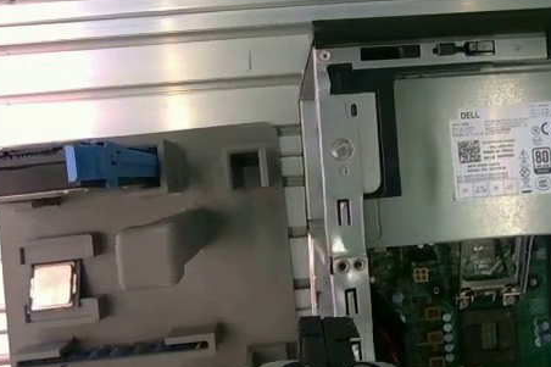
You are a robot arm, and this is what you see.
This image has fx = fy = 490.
If you ran np.flipud on the photo, which side would the processor chip at x=55, y=281 appear on, left or right?
left

In image pixels, stepping by dx = x of the square chip at x=488, y=331 minus x of the processor chip at x=55, y=281 moves you which way, left or right?
right

In a list sorted by increasing x-coordinate, would an object exactly at the image centre come before or after the square chip at x=488, y=331?
before

